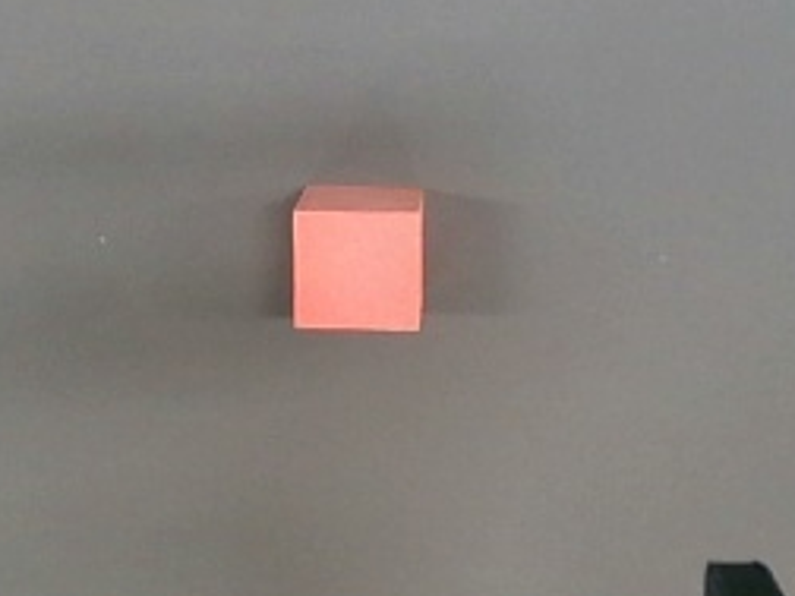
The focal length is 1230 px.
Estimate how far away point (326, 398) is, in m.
0.668
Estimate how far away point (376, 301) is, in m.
0.595
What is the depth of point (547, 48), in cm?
62.9
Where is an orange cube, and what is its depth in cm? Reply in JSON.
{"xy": [361, 234], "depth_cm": 58.9}
